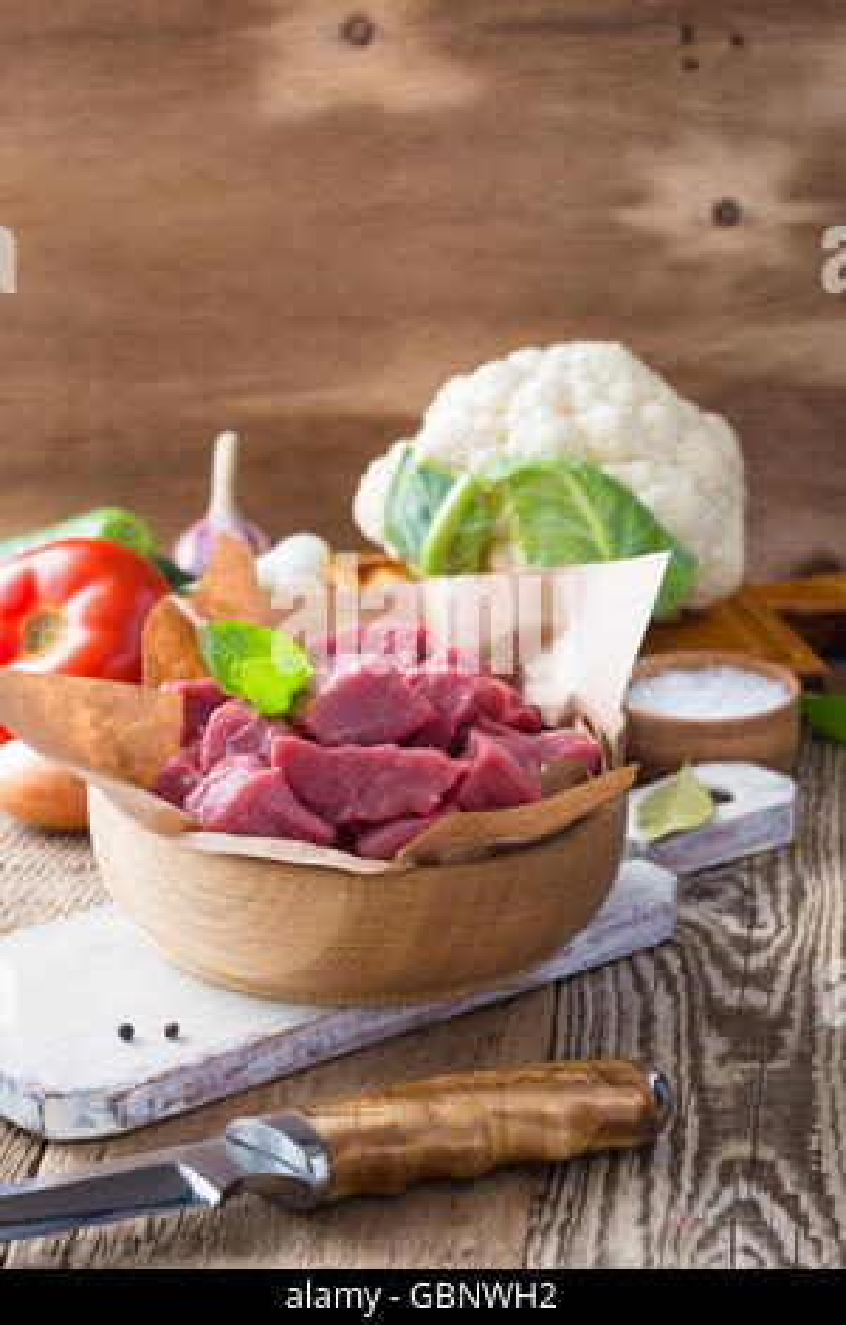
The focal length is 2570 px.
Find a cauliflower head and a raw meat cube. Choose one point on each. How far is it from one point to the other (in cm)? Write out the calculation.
Cauliflower head: pixel (593, 432), depth ≈ 112.7 cm
Raw meat cube: pixel (365, 779), depth ≈ 80.2 cm
Offset across the image ≈ 16.5 cm
Depth offset = 112.7 − 80.2 = 32.5 cm
Total distance = √(offset across the image² + depth offset²) = √(16.5² + 32.5²) = 36.4 cm
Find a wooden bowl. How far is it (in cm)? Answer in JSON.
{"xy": [356, 914], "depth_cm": 78.0}
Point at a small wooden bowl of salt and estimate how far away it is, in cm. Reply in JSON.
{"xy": [712, 711], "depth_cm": 100.6}
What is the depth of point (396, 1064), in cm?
80.8
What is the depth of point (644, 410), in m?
1.144
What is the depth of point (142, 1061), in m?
0.784
